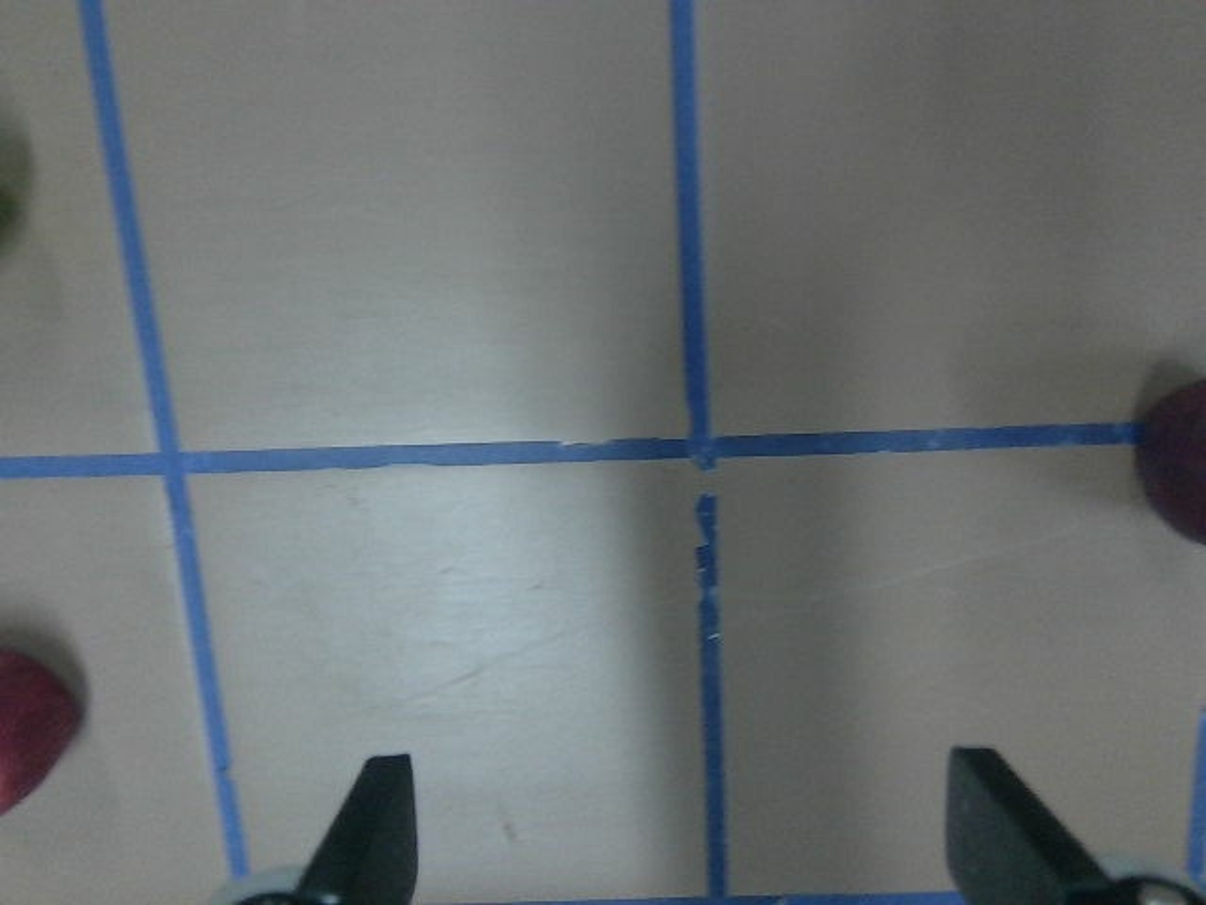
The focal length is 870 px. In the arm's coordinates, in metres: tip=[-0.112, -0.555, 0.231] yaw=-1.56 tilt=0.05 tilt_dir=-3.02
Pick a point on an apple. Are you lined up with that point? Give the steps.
Apple: pixel (40, 711)
Spot straight below the gripper: (635, 496)
Offset right in the image ≈ -0.272 m
Offset up in the image ≈ -0.089 m
Image right, in the arm's axes = (cos(yaw), sin(yaw)) = (cos(-1.56), sin(-1.56)) = (0.011, -1.000)
Image up, in the arm's axes = (-sin(yaw), cos(yaw)) = (1.000, 0.011)
Move = offset right × image right + offset up × image up = -0.272 × (0.011, -1.000) + (-0.089) × (1.000, 0.011) = (-0.092, 0.271) m
Goal = tip + move = (-0.112, -0.555) + (-0.092, 0.271) = (-0.204, -0.284) m
Length of the move = √((-0.092)² + 0.271²) = 0.286 m
Lined up (within 0.02 m)? 0.286 ≥ 0.02, so no
